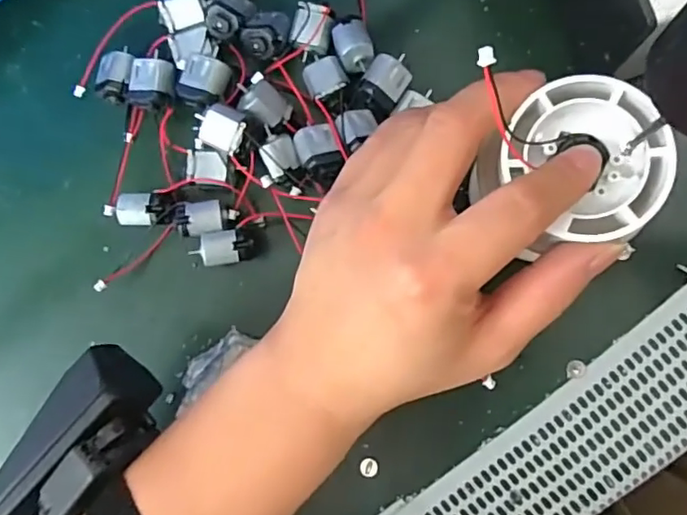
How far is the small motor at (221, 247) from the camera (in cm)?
27.3
